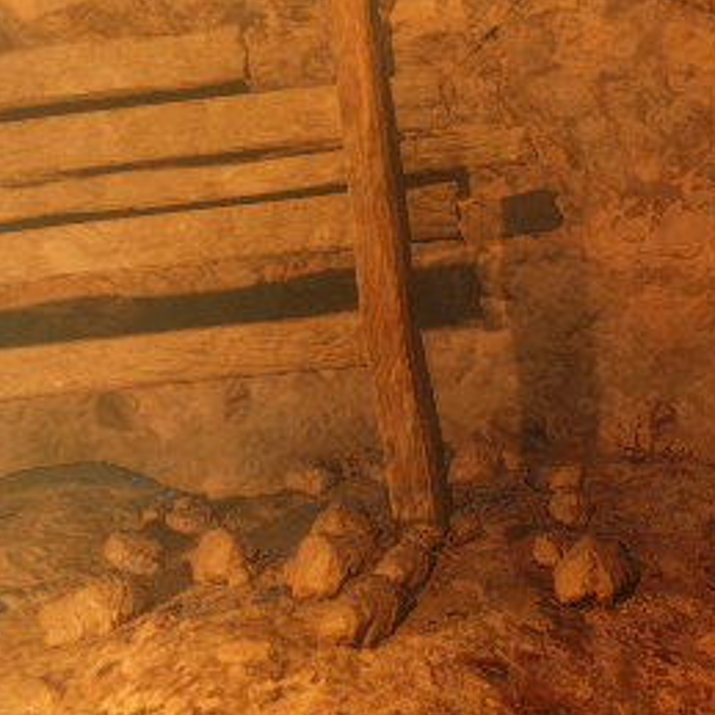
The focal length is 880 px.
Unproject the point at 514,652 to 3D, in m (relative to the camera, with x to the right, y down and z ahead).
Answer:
(0.56, 0.96, 3.27)

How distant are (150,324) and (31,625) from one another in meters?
1.46

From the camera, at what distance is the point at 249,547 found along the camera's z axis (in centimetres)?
429

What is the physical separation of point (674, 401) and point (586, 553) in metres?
1.04

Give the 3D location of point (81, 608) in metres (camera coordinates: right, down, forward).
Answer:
(-1.06, 0.93, 4.05)

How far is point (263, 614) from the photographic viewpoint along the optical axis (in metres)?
3.73

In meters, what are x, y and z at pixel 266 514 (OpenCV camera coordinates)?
(-0.42, 0.73, 4.90)

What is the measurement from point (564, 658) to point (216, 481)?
94.2 inches

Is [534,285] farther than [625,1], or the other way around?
[534,285]

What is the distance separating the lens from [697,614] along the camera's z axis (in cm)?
344

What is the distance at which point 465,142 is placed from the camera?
3729mm

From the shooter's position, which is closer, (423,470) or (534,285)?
(423,470)

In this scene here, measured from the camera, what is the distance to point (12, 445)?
532cm

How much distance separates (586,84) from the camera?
156 inches

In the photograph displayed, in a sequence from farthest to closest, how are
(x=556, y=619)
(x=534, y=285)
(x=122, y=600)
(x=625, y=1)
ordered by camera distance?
1. (x=534, y=285)
2. (x=122, y=600)
3. (x=625, y=1)
4. (x=556, y=619)

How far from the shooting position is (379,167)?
11.7 feet

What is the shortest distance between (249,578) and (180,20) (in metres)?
2.49

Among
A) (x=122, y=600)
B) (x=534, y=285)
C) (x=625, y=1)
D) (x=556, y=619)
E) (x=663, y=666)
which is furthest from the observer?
(x=534, y=285)

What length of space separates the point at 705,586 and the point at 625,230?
157cm

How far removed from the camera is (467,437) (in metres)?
4.75

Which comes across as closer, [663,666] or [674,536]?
[663,666]

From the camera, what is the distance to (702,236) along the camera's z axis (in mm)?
3950

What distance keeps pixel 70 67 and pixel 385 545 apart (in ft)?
8.18
